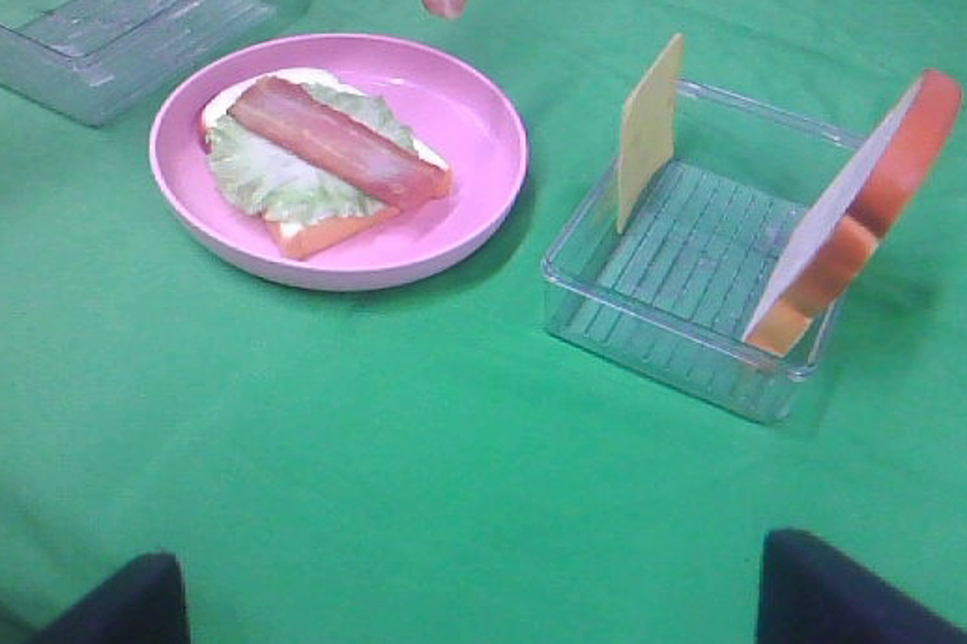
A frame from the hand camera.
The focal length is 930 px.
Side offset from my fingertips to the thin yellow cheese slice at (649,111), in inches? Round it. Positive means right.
4
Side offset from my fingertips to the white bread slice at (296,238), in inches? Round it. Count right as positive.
-3
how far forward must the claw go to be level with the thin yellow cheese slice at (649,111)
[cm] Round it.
43
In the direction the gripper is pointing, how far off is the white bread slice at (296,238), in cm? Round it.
37
